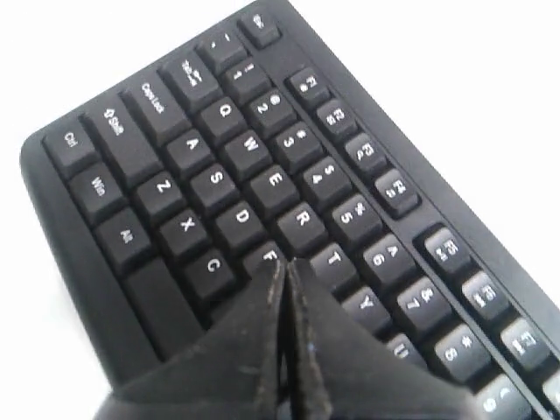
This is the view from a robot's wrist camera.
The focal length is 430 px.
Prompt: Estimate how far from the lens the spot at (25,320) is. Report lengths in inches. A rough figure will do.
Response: Looks like 7in.

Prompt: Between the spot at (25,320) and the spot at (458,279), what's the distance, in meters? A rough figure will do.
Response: approx 0.16m

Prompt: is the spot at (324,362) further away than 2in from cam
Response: yep

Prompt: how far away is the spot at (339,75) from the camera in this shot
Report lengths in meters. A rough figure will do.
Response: Roughly 0.18m.

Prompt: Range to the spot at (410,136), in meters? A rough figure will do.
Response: 0.20m.

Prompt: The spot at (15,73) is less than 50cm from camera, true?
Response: yep

